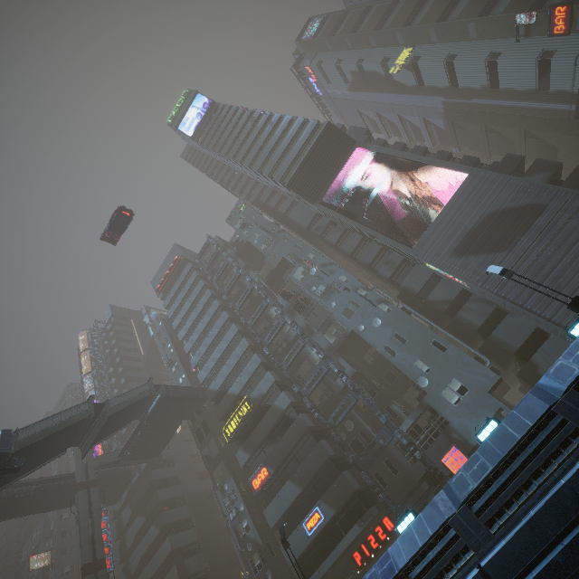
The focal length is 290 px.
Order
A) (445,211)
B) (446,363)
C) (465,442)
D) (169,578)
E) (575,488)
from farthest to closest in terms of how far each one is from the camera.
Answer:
(169,578) > (445,211) > (446,363) > (465,442) > (575,488)

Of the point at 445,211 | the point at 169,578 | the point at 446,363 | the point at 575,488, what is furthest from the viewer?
the point at 169,578

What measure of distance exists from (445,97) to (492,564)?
193 feet

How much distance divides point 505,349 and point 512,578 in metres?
17.2

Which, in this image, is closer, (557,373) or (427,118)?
(557,373)

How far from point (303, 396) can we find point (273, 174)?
29.0 m

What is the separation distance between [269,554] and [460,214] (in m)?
35.6

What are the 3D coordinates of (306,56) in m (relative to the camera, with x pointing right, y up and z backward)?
(3.79, 52.71, -65.50)

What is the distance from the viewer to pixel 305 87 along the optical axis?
72625 mm

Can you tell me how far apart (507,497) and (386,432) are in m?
13.2

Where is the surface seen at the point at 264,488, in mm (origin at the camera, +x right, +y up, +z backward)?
(-2390, -19078, -27812)

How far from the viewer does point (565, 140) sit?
135 ft

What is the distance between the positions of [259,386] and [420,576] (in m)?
21.7

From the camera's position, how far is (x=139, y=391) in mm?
32562

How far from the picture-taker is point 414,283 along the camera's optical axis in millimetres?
29141

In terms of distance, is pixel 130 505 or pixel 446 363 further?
pixel 130 505

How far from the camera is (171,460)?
45.6m

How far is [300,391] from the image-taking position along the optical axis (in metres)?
29.3

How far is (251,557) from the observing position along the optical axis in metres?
27.8

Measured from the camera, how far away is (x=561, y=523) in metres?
9.49

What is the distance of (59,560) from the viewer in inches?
1964

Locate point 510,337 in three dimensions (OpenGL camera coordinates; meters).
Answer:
(17.65, -3.86, -23.09)

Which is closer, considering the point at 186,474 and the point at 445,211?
the point at 445,211
